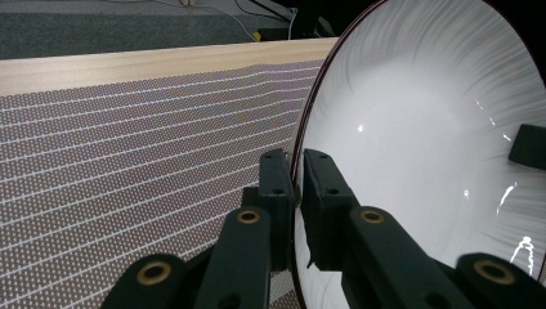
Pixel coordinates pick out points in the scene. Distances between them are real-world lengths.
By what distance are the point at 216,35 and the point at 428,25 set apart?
138.9 centimetres

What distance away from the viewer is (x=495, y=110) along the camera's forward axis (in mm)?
171

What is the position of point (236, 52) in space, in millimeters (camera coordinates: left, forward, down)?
(37, 283, -104)

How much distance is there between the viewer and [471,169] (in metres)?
0.182

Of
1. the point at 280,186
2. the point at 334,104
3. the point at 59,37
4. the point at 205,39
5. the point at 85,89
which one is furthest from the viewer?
the point at 205,39

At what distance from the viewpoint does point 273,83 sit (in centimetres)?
27.3

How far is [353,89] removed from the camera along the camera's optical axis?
147mm

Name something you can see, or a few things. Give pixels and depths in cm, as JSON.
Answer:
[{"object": "plate", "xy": [424, 140], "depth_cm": 17.5}]

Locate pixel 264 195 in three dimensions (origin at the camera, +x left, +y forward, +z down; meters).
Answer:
(0.002, 0.079, 0.011)

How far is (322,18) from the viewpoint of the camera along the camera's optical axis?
1.478 metres

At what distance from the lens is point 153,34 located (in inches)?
48.73

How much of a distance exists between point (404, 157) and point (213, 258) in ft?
0.495

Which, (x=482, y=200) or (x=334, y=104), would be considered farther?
(x=482, y=200)

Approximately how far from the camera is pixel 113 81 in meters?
0.212

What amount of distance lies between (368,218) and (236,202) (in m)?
0.126

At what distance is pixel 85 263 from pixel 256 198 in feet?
0.373

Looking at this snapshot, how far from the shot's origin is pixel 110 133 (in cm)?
18.6

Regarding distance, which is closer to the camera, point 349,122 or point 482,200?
point 349,122
